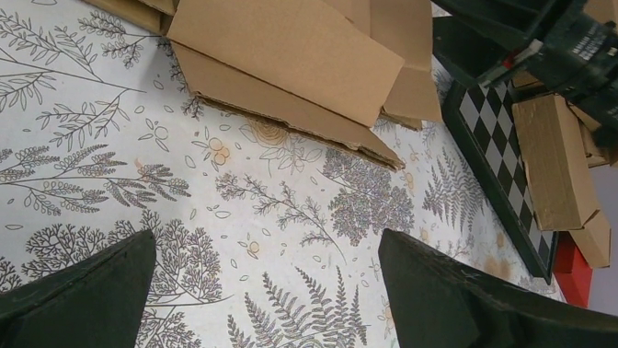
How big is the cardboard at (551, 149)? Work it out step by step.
Actual size ≈ 17.5 cm
Edge pixels: (539, 99), (571, 228)
Size in pixels = sqrt((571 - 539)^2 + (228 - 99)^2) = 133 px
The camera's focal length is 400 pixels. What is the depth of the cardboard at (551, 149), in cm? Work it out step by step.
Distance = focal length * actual size / size in pixels = 400 * 17.5 / 133 = 52.6 cm
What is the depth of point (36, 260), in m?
0.185
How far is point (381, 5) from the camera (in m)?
0.367
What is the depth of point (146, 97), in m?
0.230
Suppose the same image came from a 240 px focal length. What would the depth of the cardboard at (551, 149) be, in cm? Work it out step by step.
Distance = focal length * actual size / size in pixels = 240 * 17.5 / 133 = 31.6 cm
